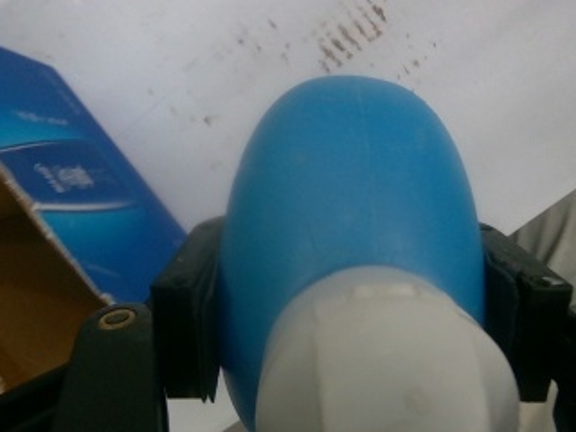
- What's the distance from my viewpoint to the bottle at pixel (350, 207)? Use millimeters. Just the number.
= 75
- Estimate the camera's range to point (63, 110). Use millimeters. Just the number.
= 325
- Give me the depth of point (566, 294). Use millimeters. Just the number.
= 72
